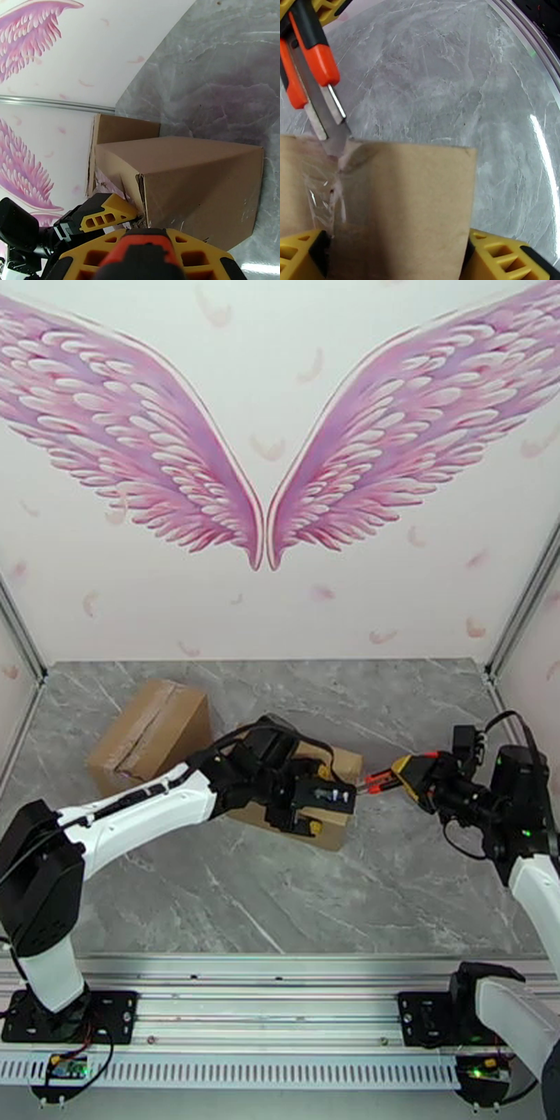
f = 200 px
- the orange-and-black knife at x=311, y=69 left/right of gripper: Left.
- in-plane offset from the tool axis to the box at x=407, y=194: Right 0.3 cm, up 3.5 cm.
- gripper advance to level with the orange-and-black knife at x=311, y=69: 2.7 cm.
